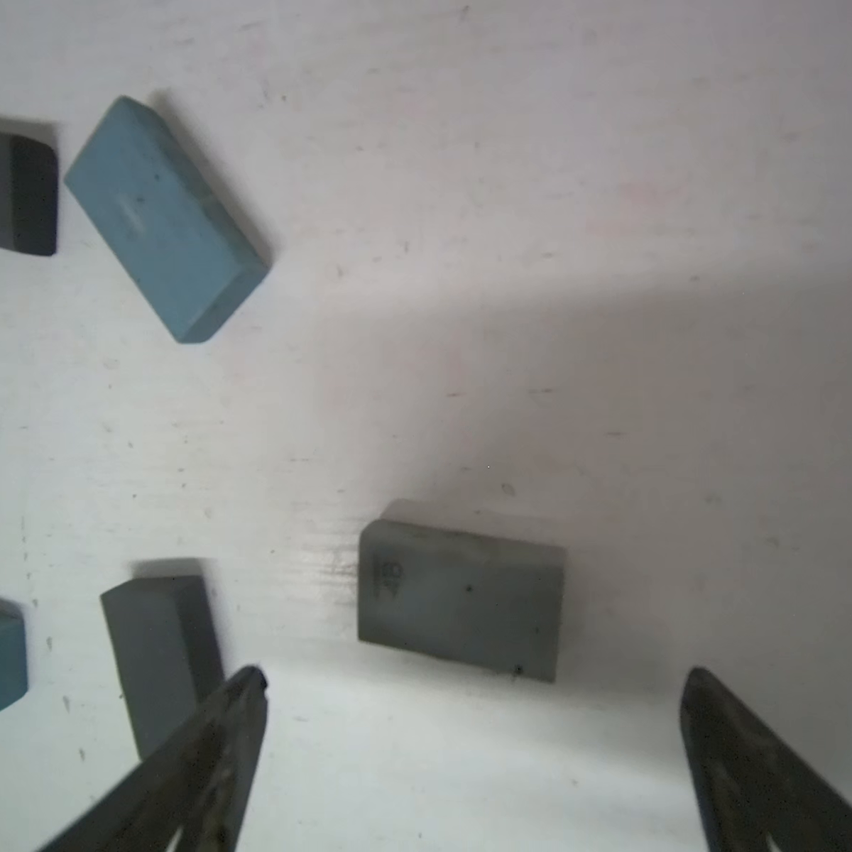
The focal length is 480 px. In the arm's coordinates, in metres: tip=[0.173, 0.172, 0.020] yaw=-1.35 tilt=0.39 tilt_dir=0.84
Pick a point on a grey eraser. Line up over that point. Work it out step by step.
Grey eraser: pixel (462, 598)
Going straight down, the gripper lands at: (475, 674)
Offset right in the picture ~ -0.003 m
Offset up in the picture ~ 0.016 m
Picture right, in the arm's axes = (cos(yaw), sin(yaw)) = (cos(-1.35), sin(-1.35)) = (0.219, -0.976)
Picture up, in the arm's axes = (-sin(yaw), cos(yaw)) = (0.976, 0.219)
Move = offset right * picture right + offset up * picture up = -0.003 * (0.219, -0.976) + 0.016 * (0.976, 0.219) = (0.015, 0.006) m
Target = tip + move = (0.173, 0.172) + (0.015, 0.006) = (0.188, 0.178) m
Distance to move = sqrt(0.015**2 + 0.006**2) = 0.016 m
Lined up to begin with (within 0.02 m)? 0.016 < 0.02, so yes
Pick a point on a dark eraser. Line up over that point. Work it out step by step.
Dark eraser: pixel (160, 647)
Going straight down, the gripper lands at: (475, 674)
Offset right in the picture ~ -0.081 m
Offset up in the picture ~ -0.006 m, after correcting for the viewing angle (in raw pixels, the point is above the landing spot)
Picture right, in the arm's axes = (cos(yaw), sin(yaw)) = (cos(-1.35), sin(-1.35)) = (0.219, -0.976)
Picture up, in the arm's axes = (-sin(yaw), cos(yaw)) = (0.976, 0.219)
Move = offset right * picture right + offset up * picture up = -0.081 * (0.219, -0.976) + (-0.006) * (0.976, 0.219) = (-0.024, 0.078) m
Target = tip + move = (0.173, 0.172) + (-0.024, 0.078) = (0.149, 0.250) m
Distance to move = sqrt((-0.024)**2 + 0.078**2) = 0.082 m
Lined up to begin with (within 0.02 m)? 0.082 >= 0.02, so no
